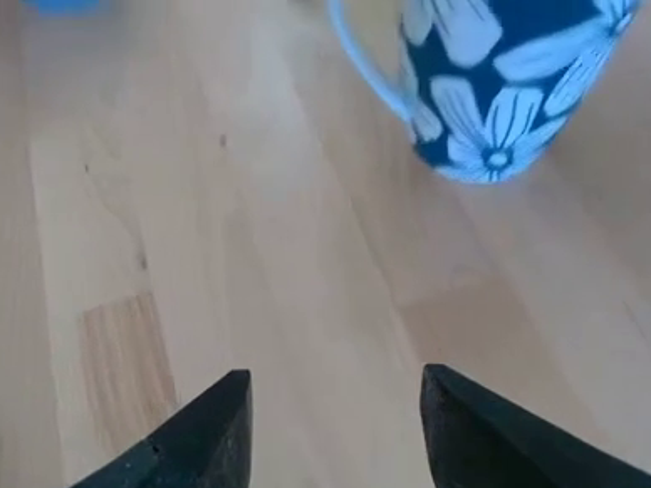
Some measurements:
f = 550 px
How far ahead along the tool axis is the glossy blue floral mug @ (505, 57) from the TCP? Tell me briefly.
=> That'd be 9.6 cm.
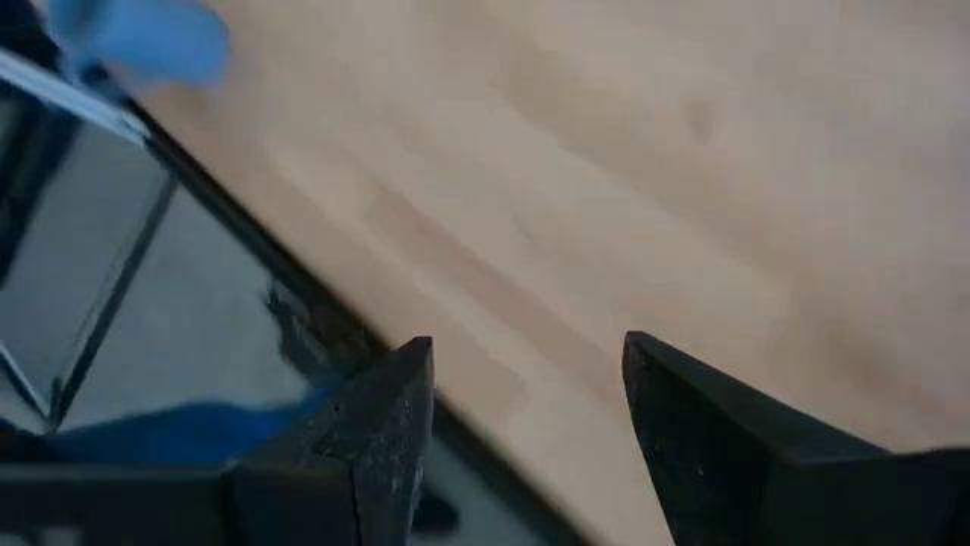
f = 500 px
How far ahead along the tool axis is the blue mug @ (159, 38) from the TCP? Tell me briefly.
=> That'd be 33.6 cm.
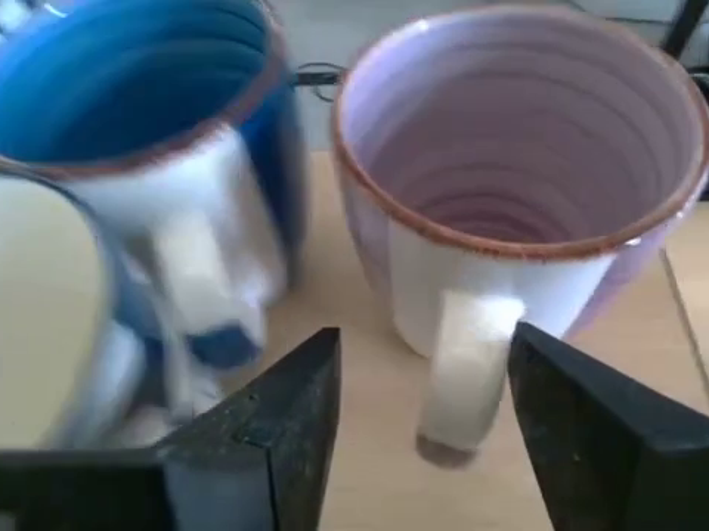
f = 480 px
How far ahead along the tool axis is the mug @ (130, 101) from the TCP? Tell me briefly.
=> That'd be 8.3 cm.
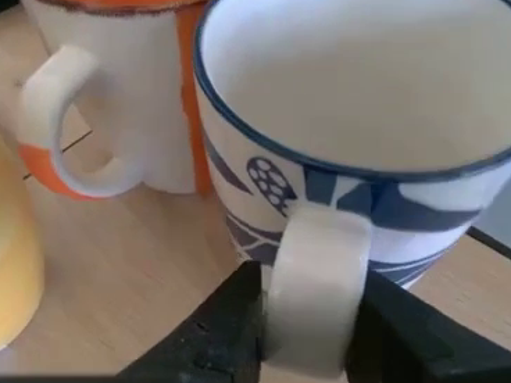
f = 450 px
How far ahead along the tool axis is the mug @ (395, 40) from the TCP? Tell me briefly.
=> That'd be 5.3 cm.
